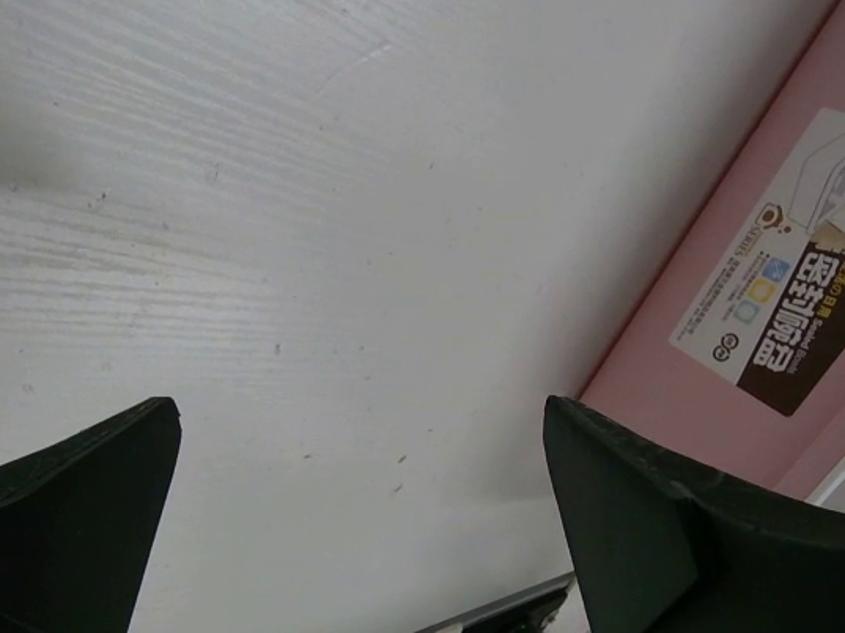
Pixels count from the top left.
How much space is there between your fingertips and the label?
a. 47.2 cm
b. 29.3 cm
Answer: b.
